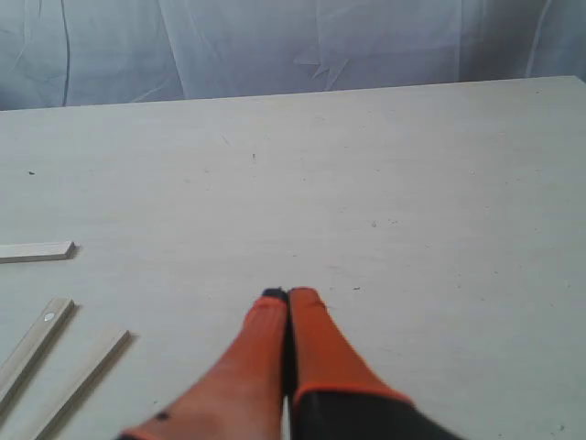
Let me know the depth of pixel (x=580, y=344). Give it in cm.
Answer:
29.9
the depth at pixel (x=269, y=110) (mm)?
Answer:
635
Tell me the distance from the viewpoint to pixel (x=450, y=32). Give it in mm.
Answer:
715
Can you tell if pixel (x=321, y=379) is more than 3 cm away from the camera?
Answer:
yep
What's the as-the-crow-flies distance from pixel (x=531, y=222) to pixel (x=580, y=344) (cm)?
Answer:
12.7
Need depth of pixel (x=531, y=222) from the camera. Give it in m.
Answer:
0.400
